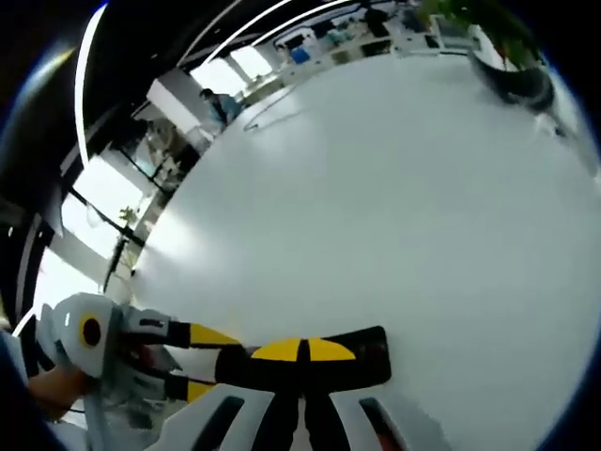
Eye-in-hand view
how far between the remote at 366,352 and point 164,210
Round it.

The segment joining the remote at 366,352 and point 164,210 has a length of 91 cm.

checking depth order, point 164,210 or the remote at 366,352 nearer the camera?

Comparing point 164,210 and the remote at 366,352, the smaller distance from the camera belongs to the remote at 366,352.

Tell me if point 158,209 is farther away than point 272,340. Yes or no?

yes

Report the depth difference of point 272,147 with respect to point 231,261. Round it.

The extra depth of point 272,147 over point 231,261 is 13 cm.

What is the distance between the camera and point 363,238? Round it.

Along the camera's viewing axis, point 363,238 is 16 cm out.

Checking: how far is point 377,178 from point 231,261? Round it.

Point 231,261 lies at a distance from point 377,178 of about 20 cm.

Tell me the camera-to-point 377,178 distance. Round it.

The camera sees point 377,178 at a depth of 18 cm.

